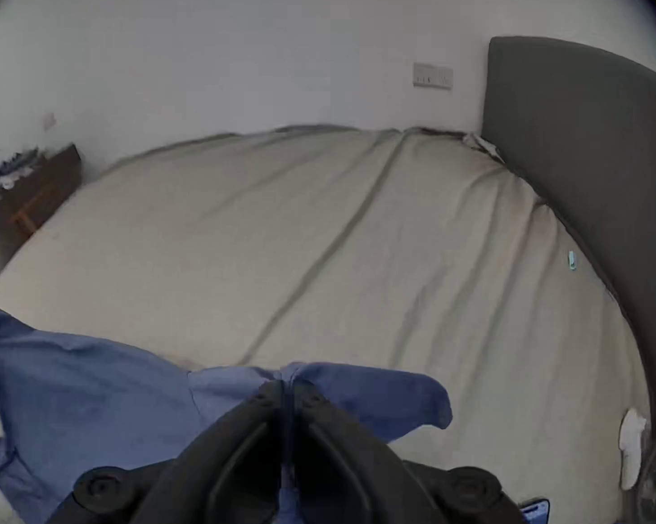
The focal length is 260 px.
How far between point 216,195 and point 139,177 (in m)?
0.526

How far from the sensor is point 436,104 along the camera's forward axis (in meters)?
0.933

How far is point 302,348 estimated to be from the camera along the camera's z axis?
301mm

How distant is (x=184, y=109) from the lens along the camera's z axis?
0.956m

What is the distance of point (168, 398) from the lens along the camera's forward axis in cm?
20.1

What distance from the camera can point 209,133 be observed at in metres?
1.056

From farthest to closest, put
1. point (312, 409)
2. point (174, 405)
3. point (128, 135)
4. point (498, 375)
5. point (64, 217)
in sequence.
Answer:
point (128, 135)
point (64, 217)
point (498, 375)
point (174, 405)
point (312, 409)

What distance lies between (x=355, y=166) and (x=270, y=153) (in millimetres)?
310

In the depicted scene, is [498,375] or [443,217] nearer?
[498,375]

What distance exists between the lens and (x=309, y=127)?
3.403 ft

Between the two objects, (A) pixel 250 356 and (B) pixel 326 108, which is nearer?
(A) pixel 250 356

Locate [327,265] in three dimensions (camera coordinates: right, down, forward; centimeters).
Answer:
(-0.1, 0.6, 40.4)

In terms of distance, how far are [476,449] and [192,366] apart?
14.04 inches

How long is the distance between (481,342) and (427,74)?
41.86 inches

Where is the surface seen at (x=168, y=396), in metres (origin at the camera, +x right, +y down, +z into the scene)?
(-0.161, 0.139, 0.203)

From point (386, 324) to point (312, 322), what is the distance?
97mm

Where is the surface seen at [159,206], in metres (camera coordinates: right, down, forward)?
(-0.455, -0.163, 0.589)

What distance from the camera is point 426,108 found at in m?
0.954

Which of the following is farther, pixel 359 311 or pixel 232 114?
pixel 232 114

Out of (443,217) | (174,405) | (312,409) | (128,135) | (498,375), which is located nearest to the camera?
(312,409)

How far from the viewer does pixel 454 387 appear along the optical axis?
0.257 meters

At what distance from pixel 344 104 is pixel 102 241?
3.379ft

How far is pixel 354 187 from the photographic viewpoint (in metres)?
0.593
